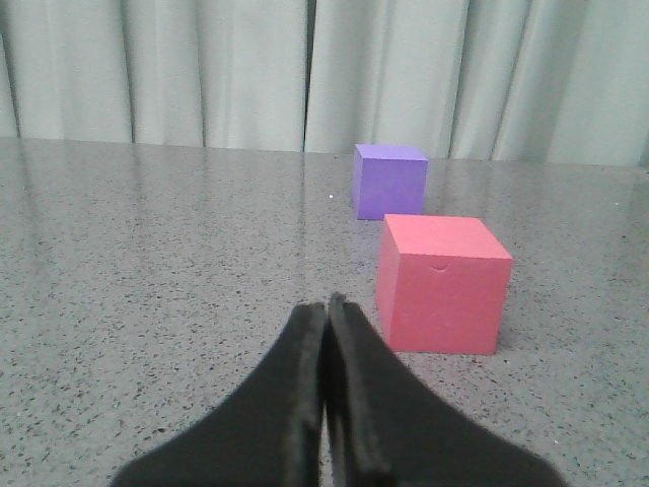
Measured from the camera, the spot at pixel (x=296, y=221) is 18.0 inches away.
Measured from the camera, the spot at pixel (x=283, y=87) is 27.2 inches away.
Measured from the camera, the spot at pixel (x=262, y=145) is 28.4 inches away.
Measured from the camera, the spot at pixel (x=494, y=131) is 28.6 inches away.
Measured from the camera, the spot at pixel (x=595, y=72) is 27.4 inches away.
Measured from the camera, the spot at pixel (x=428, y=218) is 12.1 inches away.
